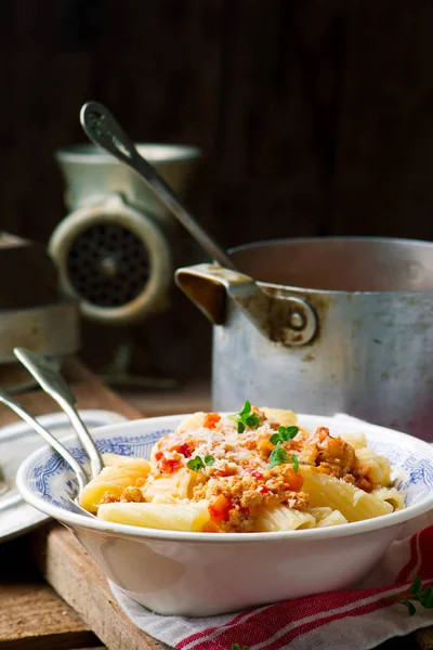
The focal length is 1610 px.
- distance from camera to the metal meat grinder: 1262 mm
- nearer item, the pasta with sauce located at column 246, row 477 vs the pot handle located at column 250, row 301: the pasta with sauce
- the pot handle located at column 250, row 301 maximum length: 89 mm
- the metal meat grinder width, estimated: 104 mm
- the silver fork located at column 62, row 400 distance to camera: 933 mm
